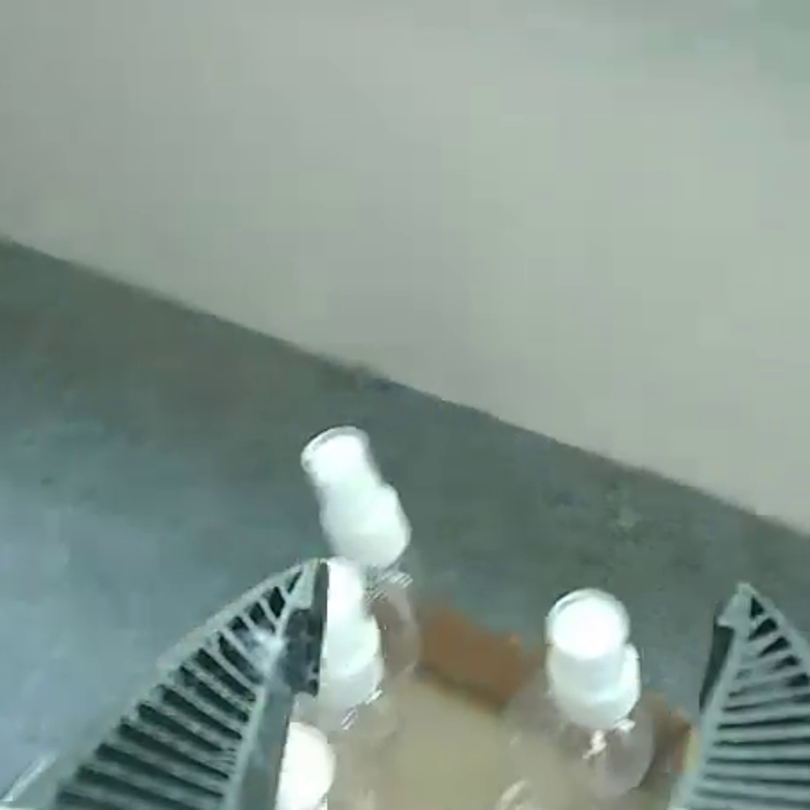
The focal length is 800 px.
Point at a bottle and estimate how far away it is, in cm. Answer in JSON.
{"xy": [582, 728], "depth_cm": 22.1}
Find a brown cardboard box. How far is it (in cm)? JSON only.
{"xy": [449, 764], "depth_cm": 30.6}
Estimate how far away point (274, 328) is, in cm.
48.6
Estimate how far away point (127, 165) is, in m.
0.456
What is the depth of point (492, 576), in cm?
37.1
